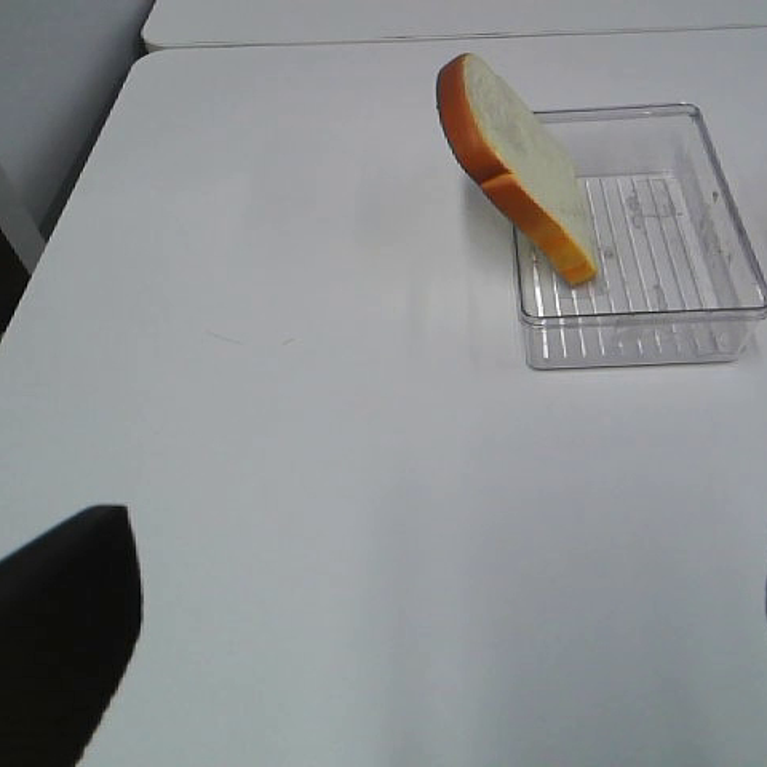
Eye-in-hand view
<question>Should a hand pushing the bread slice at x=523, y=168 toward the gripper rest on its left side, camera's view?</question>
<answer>no</answer>
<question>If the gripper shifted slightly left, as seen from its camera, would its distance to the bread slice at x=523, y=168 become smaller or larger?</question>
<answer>larger</answer>
